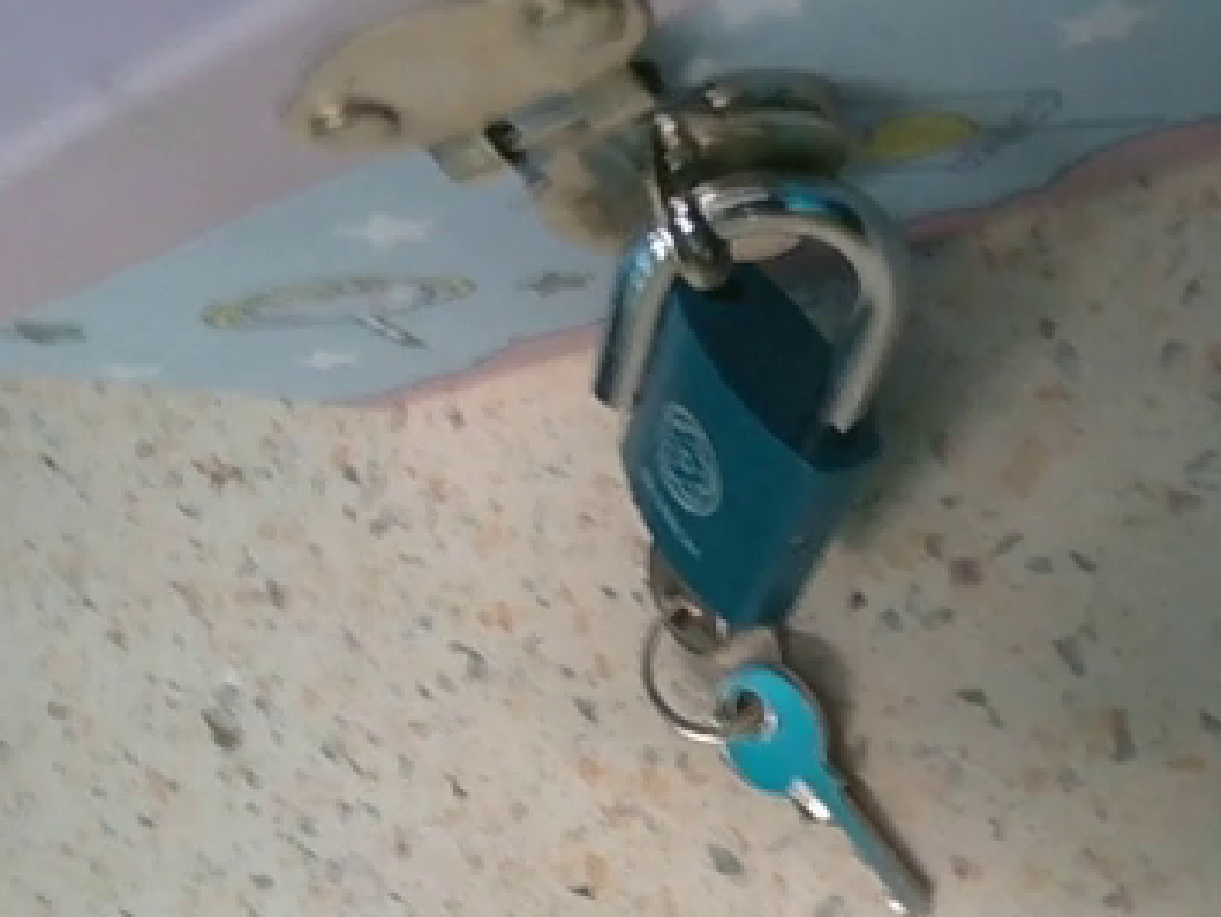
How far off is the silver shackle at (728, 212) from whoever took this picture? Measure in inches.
3.7
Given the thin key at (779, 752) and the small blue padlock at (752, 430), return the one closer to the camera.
small blue padlock
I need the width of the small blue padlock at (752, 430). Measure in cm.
2.4
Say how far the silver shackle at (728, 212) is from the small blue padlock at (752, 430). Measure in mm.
18
